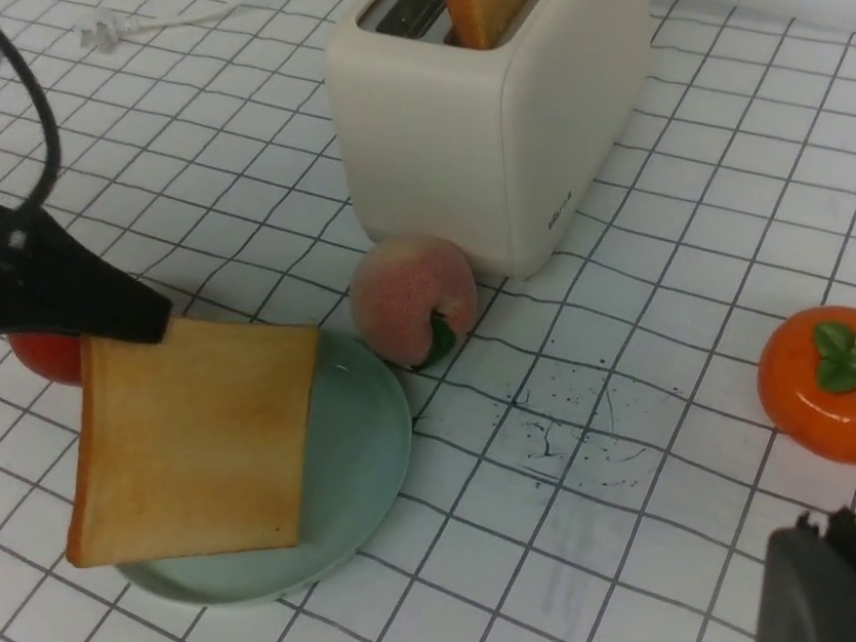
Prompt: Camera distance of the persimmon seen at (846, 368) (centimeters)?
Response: 46.4 cm, roughly.

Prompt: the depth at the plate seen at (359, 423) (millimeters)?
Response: Estimated at 553 mm.

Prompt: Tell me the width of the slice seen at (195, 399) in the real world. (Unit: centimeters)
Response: I'd put it at 11.1 cm.

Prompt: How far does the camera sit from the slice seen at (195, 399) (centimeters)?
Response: Around 46.4 cm.

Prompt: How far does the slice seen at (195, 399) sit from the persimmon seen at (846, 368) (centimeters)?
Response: My estimate is 32.4 cm.

